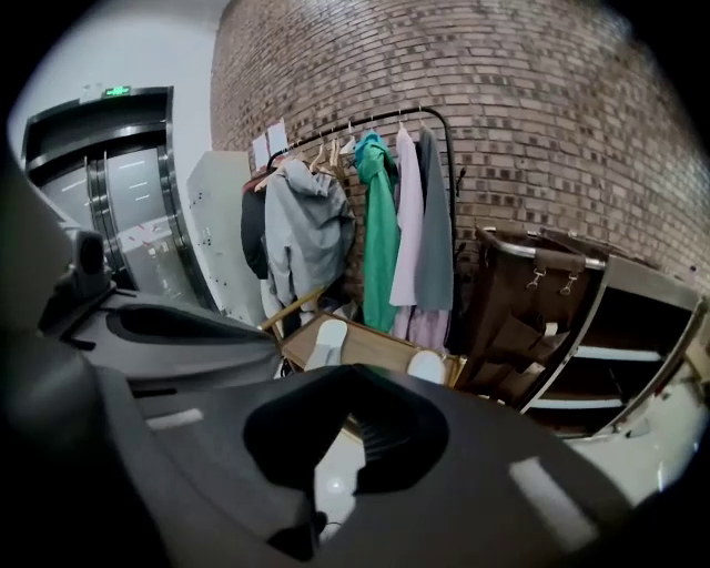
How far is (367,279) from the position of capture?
639mm

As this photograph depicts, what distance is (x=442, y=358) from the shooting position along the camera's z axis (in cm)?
52.1

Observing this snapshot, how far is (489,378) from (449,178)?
2.552ft

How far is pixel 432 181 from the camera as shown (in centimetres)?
38.6

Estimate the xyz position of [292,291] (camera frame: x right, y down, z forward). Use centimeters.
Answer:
(-35.3, 4.7, 89.6)

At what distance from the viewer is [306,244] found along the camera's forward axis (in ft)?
2.771

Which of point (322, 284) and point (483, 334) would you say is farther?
point (322, 284)

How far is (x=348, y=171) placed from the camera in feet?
3.002

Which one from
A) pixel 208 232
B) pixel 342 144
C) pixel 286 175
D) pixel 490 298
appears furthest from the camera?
pixel 208 232

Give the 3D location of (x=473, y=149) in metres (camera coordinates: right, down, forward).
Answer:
(0.557, -0.635, 0.570)

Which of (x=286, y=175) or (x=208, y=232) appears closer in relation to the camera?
(x=286, y=175)

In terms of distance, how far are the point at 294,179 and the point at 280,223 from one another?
22.9 centimetres

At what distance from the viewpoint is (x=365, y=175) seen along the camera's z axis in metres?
0.503

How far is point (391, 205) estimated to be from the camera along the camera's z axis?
0.499 meters

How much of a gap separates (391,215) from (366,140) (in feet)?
1.095

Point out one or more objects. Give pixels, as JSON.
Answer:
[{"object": "dark case", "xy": [521, 305]}]

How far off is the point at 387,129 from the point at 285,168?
57.9cm

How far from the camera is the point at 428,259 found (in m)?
0.467
